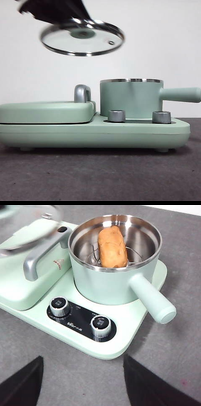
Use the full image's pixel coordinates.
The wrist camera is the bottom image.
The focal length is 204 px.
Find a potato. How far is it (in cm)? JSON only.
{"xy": [112, 246], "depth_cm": 34.8}
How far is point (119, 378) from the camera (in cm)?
34.4
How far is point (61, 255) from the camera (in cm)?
41.8
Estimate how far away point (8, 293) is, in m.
0.369
